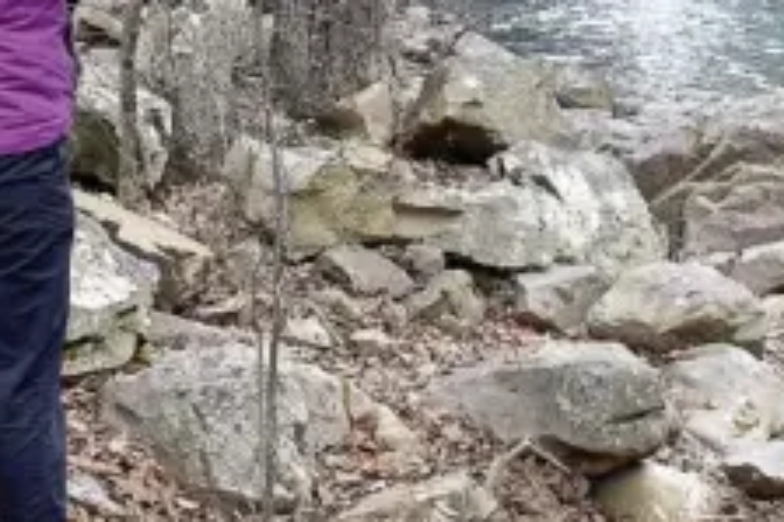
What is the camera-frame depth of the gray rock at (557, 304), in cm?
611.3
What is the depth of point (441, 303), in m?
5.871
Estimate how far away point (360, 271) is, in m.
6.008
